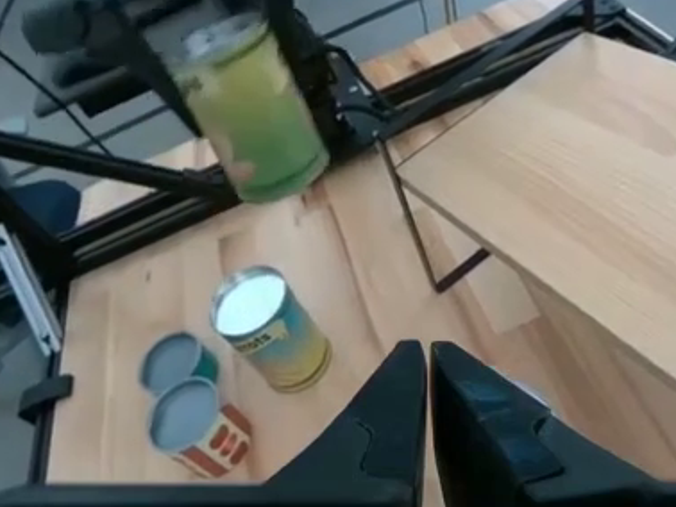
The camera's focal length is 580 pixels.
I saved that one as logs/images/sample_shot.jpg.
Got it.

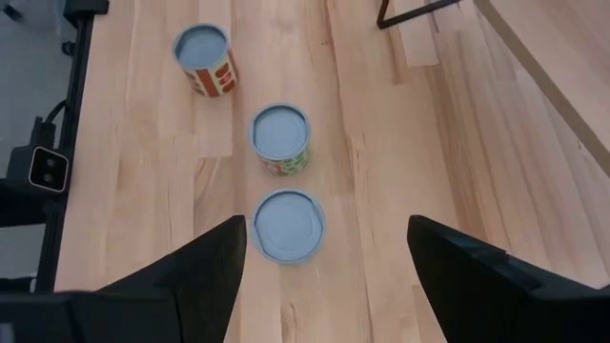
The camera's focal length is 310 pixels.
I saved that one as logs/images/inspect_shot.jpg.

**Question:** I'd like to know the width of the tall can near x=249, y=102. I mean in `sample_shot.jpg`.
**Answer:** About 6.6 cm across.

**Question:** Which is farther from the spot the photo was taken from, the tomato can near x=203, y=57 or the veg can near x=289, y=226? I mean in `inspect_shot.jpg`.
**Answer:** The tomato can is the more distant one.

